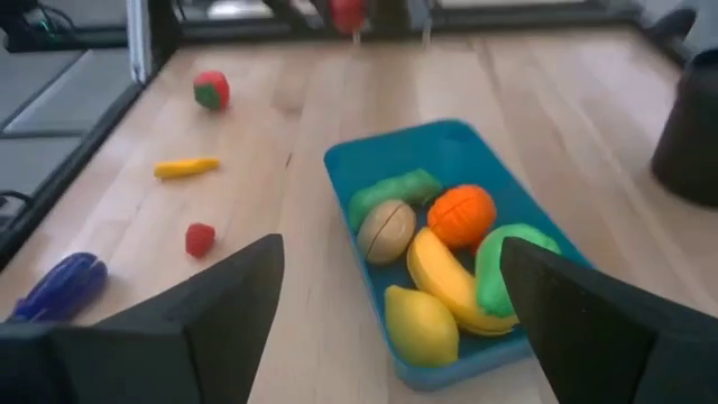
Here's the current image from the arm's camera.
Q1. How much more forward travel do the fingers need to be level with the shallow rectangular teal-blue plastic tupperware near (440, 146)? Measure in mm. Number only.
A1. 224

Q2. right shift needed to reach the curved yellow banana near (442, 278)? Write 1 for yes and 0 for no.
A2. 1

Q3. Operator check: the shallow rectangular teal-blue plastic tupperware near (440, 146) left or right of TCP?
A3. right

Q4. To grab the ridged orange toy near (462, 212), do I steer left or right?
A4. right

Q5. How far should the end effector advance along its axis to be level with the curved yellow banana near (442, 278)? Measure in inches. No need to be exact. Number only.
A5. 5

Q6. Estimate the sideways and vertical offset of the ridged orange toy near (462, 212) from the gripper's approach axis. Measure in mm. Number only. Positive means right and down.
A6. [68, 50]

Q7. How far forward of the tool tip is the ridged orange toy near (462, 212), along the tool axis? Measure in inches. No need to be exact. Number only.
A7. 6

